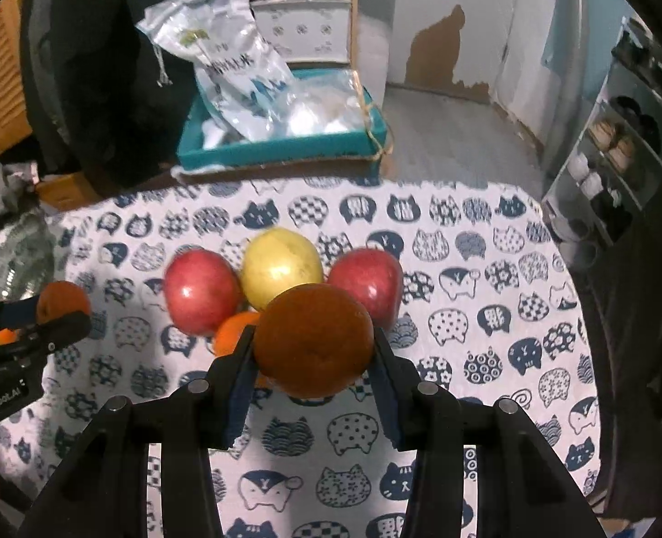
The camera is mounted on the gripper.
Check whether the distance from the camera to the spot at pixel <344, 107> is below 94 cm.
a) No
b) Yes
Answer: b)
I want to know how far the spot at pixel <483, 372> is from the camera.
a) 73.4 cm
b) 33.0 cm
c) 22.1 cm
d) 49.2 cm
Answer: c)
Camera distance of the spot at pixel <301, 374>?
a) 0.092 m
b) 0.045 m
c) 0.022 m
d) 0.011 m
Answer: a)
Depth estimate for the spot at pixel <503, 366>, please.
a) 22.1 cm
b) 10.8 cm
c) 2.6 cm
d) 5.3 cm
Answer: a)
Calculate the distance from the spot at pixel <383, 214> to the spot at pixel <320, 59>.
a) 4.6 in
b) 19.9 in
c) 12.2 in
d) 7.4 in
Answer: b)
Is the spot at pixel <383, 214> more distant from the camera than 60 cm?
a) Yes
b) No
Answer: b)
